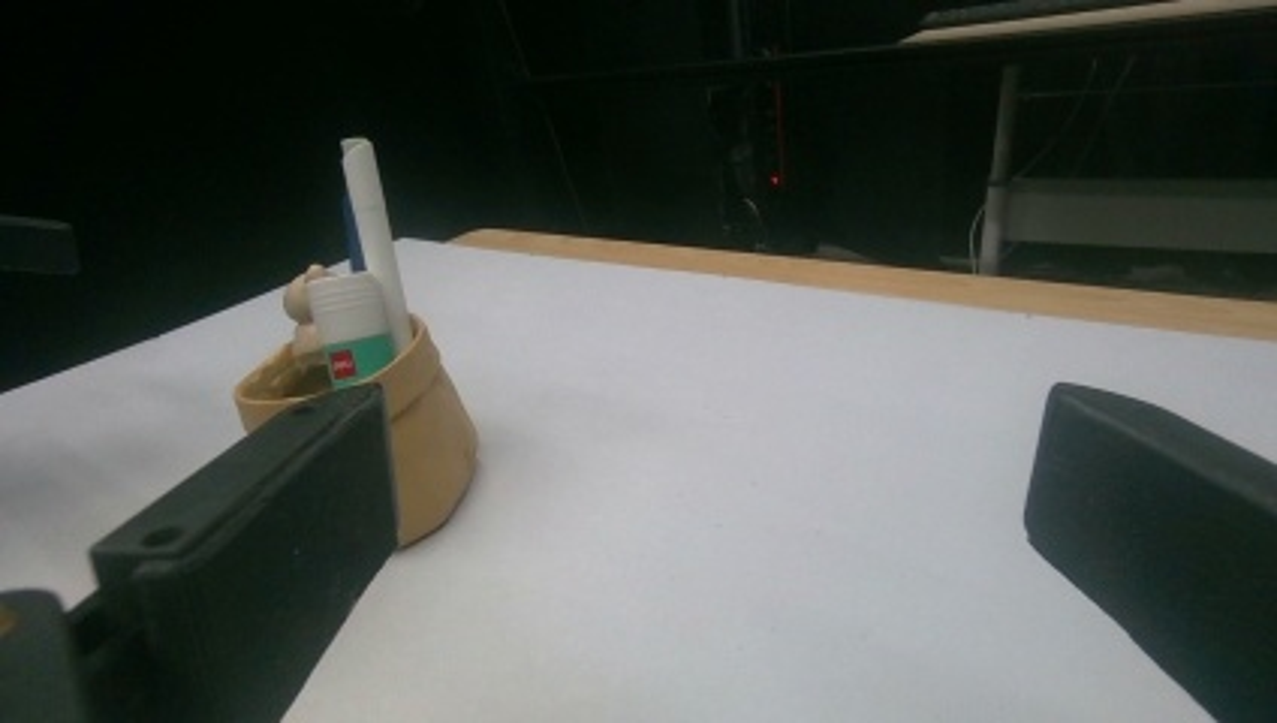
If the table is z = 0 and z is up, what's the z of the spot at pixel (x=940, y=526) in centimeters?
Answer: roughly 0 centimeters
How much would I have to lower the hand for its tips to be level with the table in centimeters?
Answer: roughly 12 centimeters
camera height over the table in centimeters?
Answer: roughly 17 centimeters
